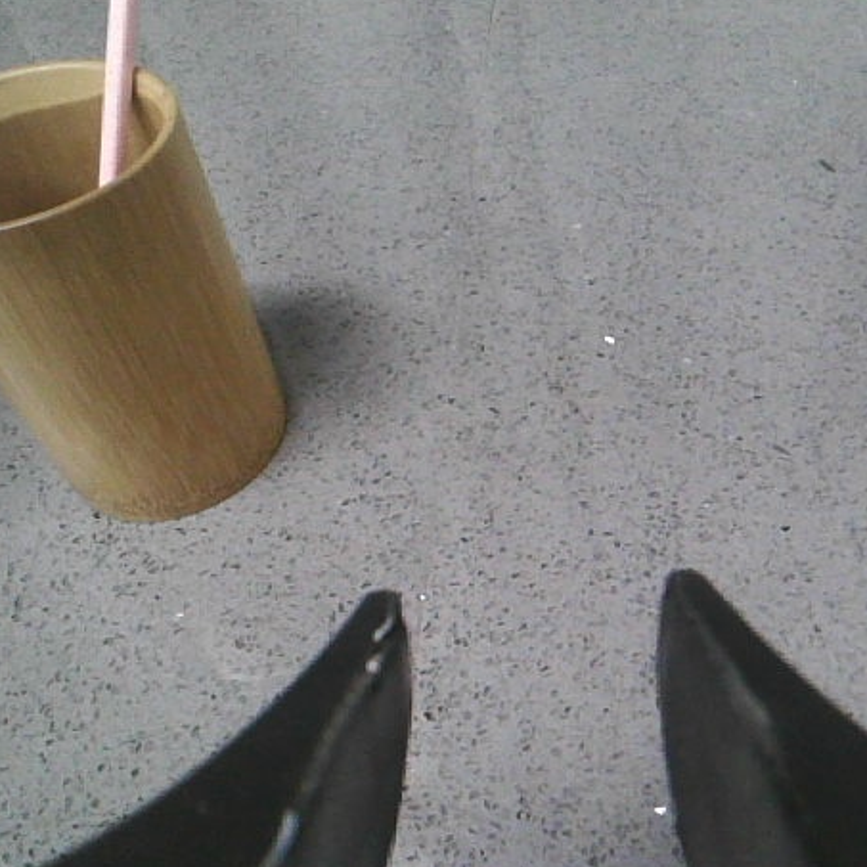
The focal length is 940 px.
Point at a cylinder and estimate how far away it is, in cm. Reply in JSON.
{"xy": [102, 322], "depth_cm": 25.5}
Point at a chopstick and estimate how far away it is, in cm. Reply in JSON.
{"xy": [117, 71], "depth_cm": 27.1}
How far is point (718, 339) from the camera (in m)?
0.374
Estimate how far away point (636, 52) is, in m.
0.519
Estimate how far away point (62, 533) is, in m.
0.325
